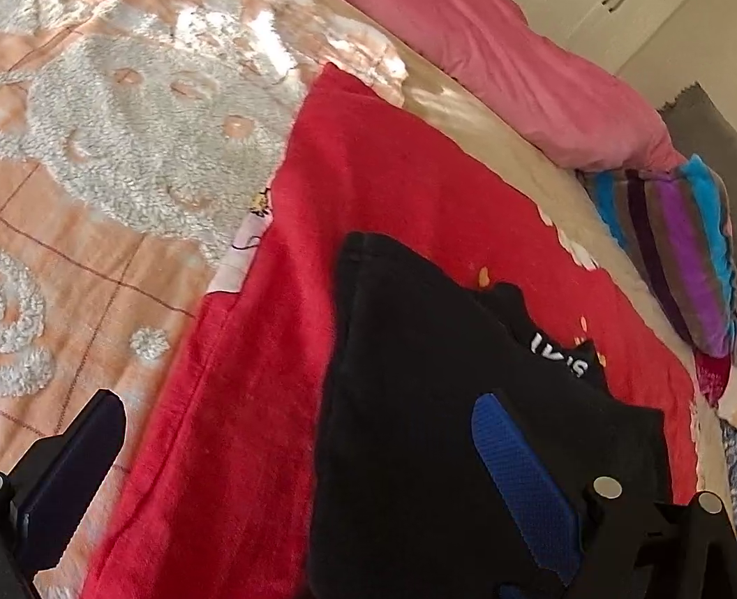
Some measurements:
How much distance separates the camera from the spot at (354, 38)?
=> 48.4 cm.
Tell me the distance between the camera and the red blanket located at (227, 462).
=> 16.2 cm.
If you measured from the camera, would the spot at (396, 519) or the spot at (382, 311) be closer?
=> The spot at (396, 519).
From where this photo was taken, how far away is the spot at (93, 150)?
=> 19.5 cm.
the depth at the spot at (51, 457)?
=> 6.6 cm.
